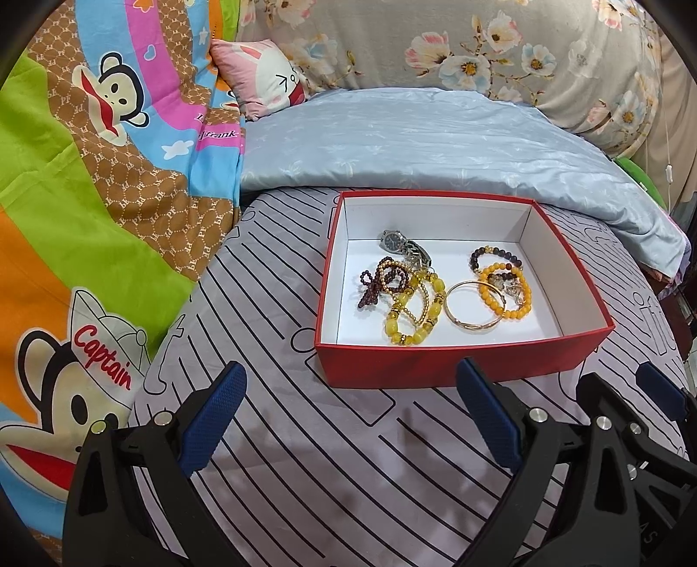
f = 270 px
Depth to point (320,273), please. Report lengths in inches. 11.0 in
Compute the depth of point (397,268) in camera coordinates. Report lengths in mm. 257 mm
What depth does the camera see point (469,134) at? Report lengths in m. 0.506 m
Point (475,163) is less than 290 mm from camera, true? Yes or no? No
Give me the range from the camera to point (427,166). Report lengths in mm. 375 mm
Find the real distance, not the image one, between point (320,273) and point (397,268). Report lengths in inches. 3.1 in
